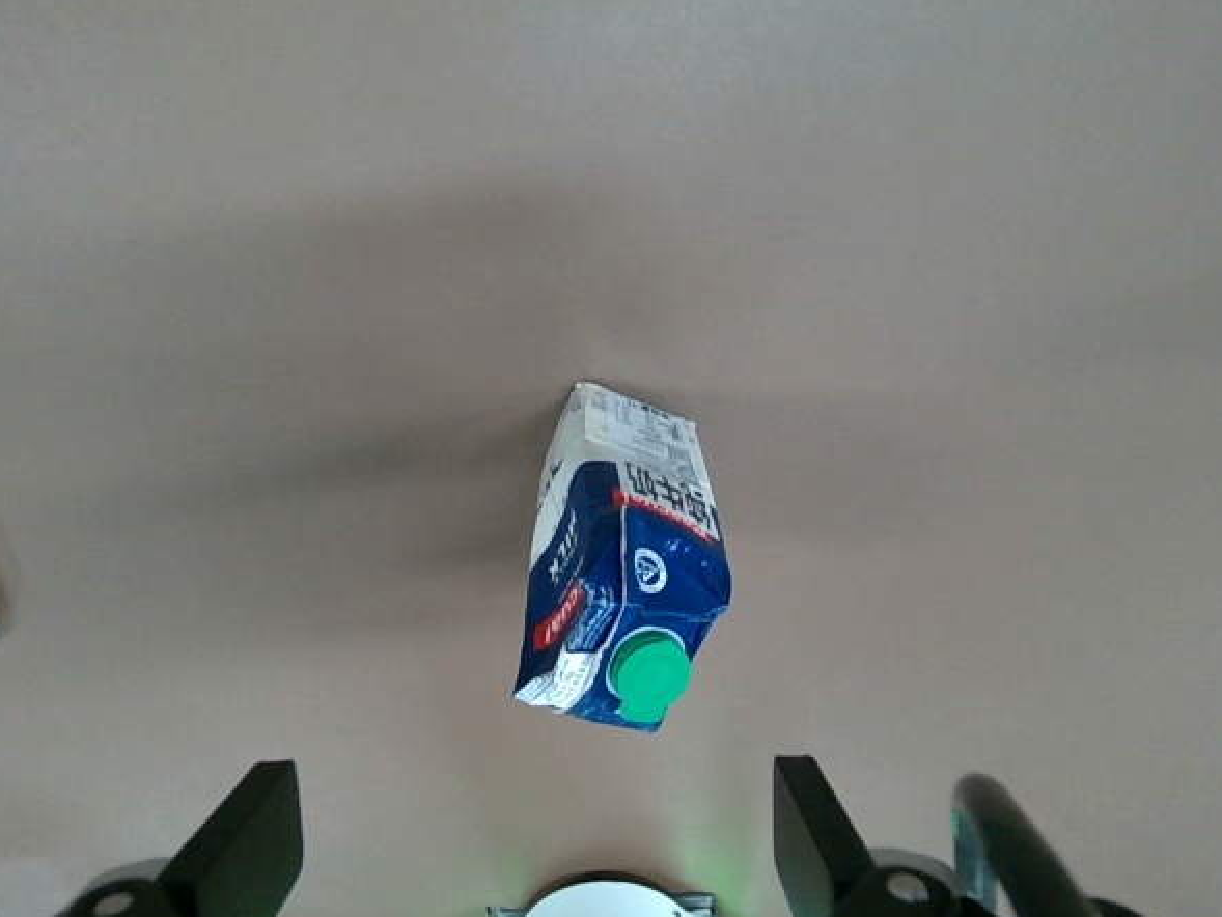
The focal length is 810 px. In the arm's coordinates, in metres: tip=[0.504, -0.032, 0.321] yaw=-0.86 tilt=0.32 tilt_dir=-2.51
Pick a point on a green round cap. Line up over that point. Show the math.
Green round cap: at (652, 667)
Where the gripper would land: (577, 344)
Error right in the picture ≈ 0.032 m
Error up in the picture ≈ -0.073 m
Picture right, in the arm's axes = (cos(yaw), sin(yaw)) = (cos(-0.86), sin(-0.86)) = (0.652, -0.758)
Picture up, in the arm's axes = (-sin(yaw), cos(yaw)) = (0.758, 0.652)
Move = error right * picture right + error up * picture up = 0.032 * (0.652, -0.758) + (-0.073) * (0.758, 0.652) = (-0.034, -0.072) m
Target = tip + move = (0.504, -0.032) + (-0.034, -0.072) = (0.470, -0.104) m
Length of the move = sqrt((-0.034)^2 + (-0.072)^2) = 0.080 m
Lined up already (within 0.02 m)? 0.080 >= 0.02, so no
